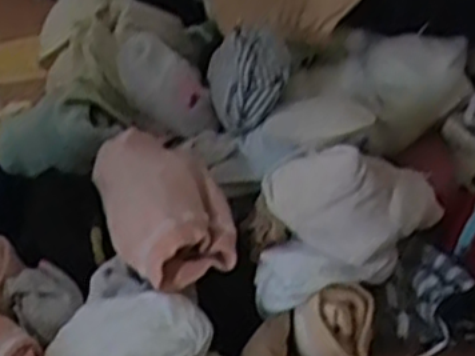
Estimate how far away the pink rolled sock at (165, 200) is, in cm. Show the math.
Edge pixels: (130, 127), (193, 284)
Actual size: about 9.5 cm
Apparent size = sqrt((193 - 130)^2 + (284 - 127)^2) = 169 px
Focal length: about 870 px
Distance = focal length * actual size / apparent size = 870 * 9.5 / 169 = 48.9 cm
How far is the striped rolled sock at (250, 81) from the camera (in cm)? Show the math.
Edge pixels: (243, 27), (243, 134)
Actual size: about 6.6 cm
Apparent size = 134 - 27 = 107 px
Distance = focal length * actual size / apparent size = 870 * 6.6 / 107 = 53.7 cm
